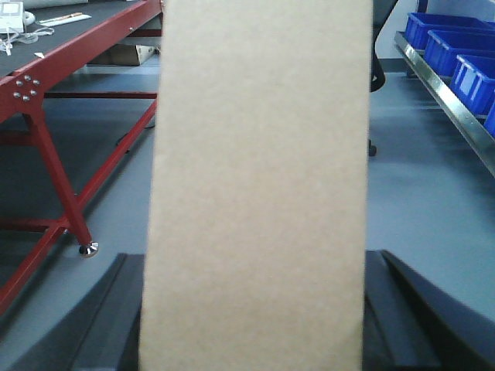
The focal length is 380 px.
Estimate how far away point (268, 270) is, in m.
0.08
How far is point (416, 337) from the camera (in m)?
0.08
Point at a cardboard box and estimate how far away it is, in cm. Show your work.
Position in the image: (260, 178)
Edge pixels: (151, 182), (366, 188)
Size in pixels = sqrt((366 - 151)^2 + (188 - 182)^2) = 215 px
Actual size: about 4.6 cm
Depth = focal length * actual size / size in pixels = 380 * 4.6 / 215 = 8.1 cm
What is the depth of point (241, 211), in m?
0.08
